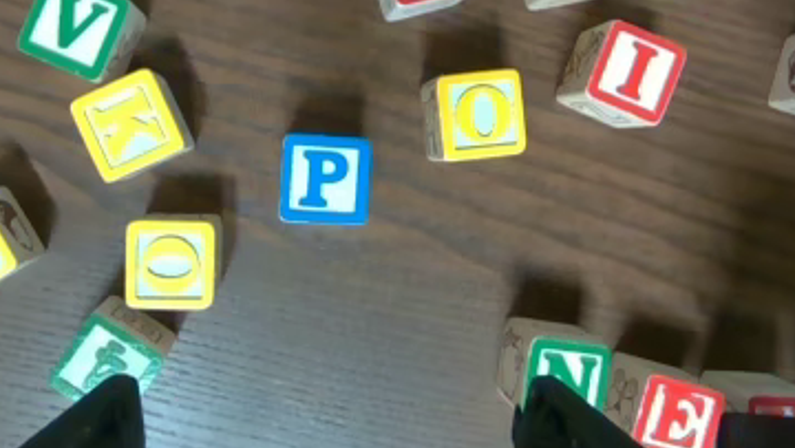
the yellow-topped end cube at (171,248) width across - 0.031 m
